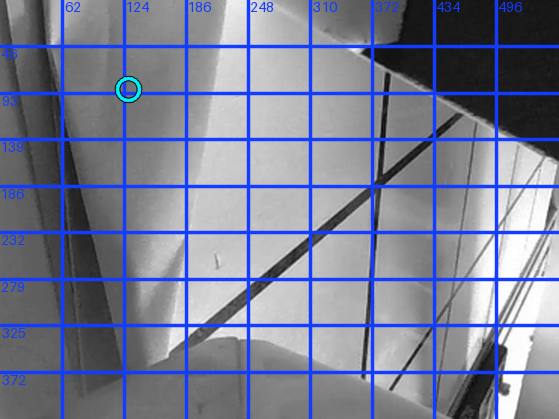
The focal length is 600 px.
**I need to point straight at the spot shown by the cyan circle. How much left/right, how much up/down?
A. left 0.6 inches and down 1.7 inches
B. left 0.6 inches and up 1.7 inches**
B.

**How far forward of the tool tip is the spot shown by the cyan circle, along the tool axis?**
0.4 inches

